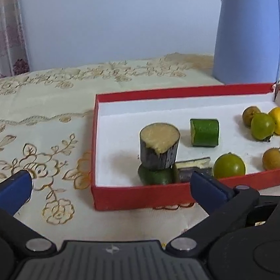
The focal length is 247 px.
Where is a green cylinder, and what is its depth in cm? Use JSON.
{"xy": [205, 132], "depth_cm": 27.2}
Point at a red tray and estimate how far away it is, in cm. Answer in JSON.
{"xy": [171, 195], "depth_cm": 20.2}
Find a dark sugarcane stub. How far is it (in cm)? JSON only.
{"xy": [159, 146], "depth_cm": 20.0}
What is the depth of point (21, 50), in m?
1.253
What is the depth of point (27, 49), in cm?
126.7
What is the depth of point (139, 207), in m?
0.212
